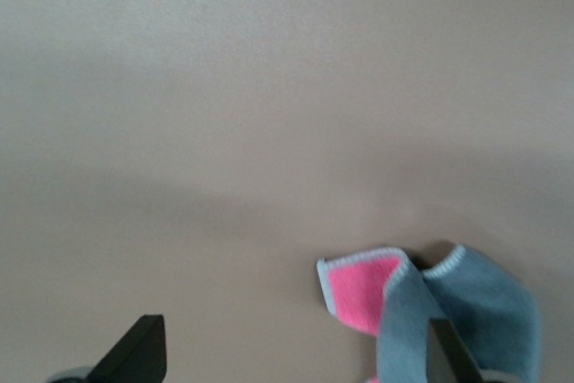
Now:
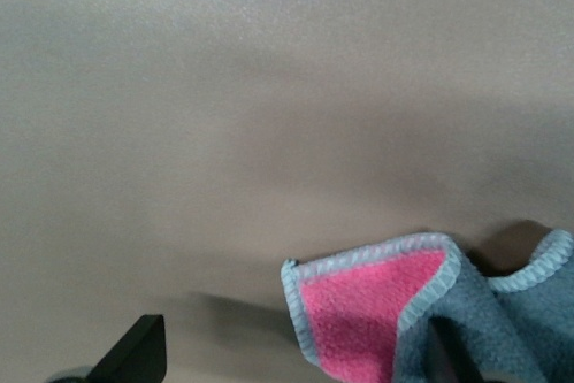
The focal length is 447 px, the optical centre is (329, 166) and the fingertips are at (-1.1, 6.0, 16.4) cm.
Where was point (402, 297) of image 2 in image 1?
[380, 282]
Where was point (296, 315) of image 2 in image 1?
[325, 289]
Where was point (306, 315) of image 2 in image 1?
[330, 289]
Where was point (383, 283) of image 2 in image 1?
[371, 273]
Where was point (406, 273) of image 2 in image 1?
[382, 267]
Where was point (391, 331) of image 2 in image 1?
[374, 297]
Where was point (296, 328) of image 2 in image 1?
[324, 296]
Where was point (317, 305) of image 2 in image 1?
[336, 284]
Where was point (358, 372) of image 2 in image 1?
[357, 320]
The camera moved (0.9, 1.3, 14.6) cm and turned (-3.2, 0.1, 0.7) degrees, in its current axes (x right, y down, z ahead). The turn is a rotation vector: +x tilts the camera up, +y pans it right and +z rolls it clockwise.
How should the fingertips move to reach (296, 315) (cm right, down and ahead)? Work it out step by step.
In image 1: (325, 289)
Lens distortion: small
With the camera's turn undone = (325, 289) rotated by (3.2, -0.1, -0.7) degrees = (326, 263)
Disparity in y = 263 - 315 = -52 px
Pixels from centre = 263 - 166 = 97 px
Depth = (focal length * move down - pixels from centre * move ahead) / disparity = (447 * 1.3 - 97 * 14.6) / (-52) = (581.1 - 1416.2) / (-52) = -835.1 / (-52) = 16.1 cm
Right of the camera = (x - centre x) * depth / focal length = (296 - 329) * 16.1 / 447 = -1.2 cm
Down from the camera = (y - centre y) * depth / focal length = (315 - 166) * 16.1 / 447 = 5.4 cm
Offset = (right, down, depth) - fingertips = (-1.2, 5.4, 16.1) - (-1.1, 6.0, 16.4) = (-0.1, -0.6, -0.3) cm
Between the fingers? yes
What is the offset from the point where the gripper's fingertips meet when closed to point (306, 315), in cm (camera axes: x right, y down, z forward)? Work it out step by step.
In image 1: (330, 289)
Lens distortion: small
With the camera's turn undone = (330, 289) rotated by (3.2, -0.1, -0.7) degrees = (331, 263)
Disparity in y = 263 - 315 = -52 px
Pixels from centre = 263 - 166 = 97 px
Depth = (focal length * move down - pixels from centre * move ahead) / disparity = (447 * 1.3 - 97 * 14.6) / (-52) = (581.1 - 1416.2) / (-52) = -835.1 / (-52) = 16.1 cm
Right of the camera = (x - centre x) * depth / focal length = (306 - 329) * 16.1 / 447 = -0.8 cm
Down from the camera = (y - centre y) * depth / focal length = (315 - 166) * 16.1 / 447 = 5.4 cm
Offset = (right, down, depth) - fingertips = (-0.8, 5.4, 16.1) - (-1.1, 6.0, 16.4) = (0.3, -0.6, -0.3) cm
Between the fingers? yes
